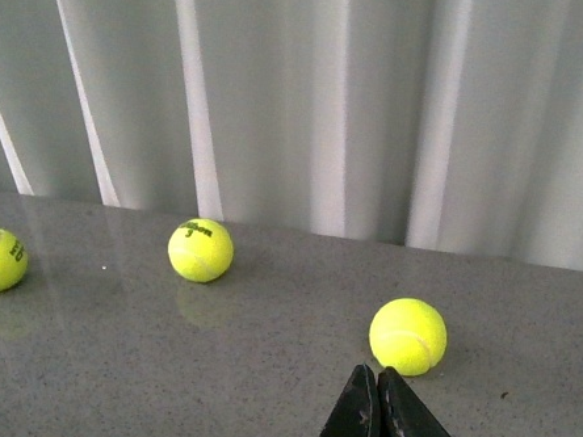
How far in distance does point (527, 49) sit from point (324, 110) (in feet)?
0.71

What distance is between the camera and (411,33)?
557 millimetres

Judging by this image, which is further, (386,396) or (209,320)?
(209,320)

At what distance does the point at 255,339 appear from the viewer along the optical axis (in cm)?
50.5

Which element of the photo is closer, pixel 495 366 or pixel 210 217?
pixel 495 366

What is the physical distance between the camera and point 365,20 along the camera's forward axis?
53.4cm

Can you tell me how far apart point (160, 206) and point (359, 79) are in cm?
34.4

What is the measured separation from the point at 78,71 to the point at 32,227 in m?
0.21

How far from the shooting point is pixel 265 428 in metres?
0.41

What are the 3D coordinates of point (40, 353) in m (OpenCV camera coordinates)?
(-0.234, 0.127, 0.490)

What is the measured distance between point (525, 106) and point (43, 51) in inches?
22.30

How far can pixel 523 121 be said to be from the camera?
0.56 m

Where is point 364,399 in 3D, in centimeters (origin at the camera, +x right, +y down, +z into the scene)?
(1.2, 3.0, 8.4)

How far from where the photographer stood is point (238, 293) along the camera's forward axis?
57.1cm

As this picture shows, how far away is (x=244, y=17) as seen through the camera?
22.78 inches

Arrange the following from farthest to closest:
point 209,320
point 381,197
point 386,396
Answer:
point 381,197 → point 209,320 → point 386,396

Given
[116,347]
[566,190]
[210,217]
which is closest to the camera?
[116,347]

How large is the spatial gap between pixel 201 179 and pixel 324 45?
229 mm

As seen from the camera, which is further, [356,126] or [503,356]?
[356,126]

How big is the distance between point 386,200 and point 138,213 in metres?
0.34

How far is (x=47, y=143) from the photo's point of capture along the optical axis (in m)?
0.73

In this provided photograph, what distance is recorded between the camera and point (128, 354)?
1.595 ft

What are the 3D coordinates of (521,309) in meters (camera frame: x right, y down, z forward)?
(0.249, 0.097, 0.544)
